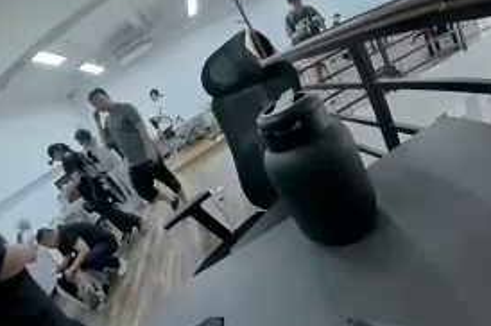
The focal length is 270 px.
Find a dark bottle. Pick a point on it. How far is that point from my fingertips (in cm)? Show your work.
Where the fingertips would meet: at (267, 319), depth ≈ 10.7 cm
Dark bottle: at (314, 167), depth ≈ 32.0 cm
Ahead = object depth - fingertip depth = 32.0 - 10.7 = 21.3 cm
Right of the fingertips ≈ 4.3 cm
Down from the fingertips ≈ -8.2 cm
Straight-line distance = √(ahead² + right² + down²) = √(21.3² + 4.3² + (-8.2)²) = 23.2 cm
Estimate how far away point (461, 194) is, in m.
0.338
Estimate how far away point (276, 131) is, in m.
0.321
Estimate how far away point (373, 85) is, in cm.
81.8
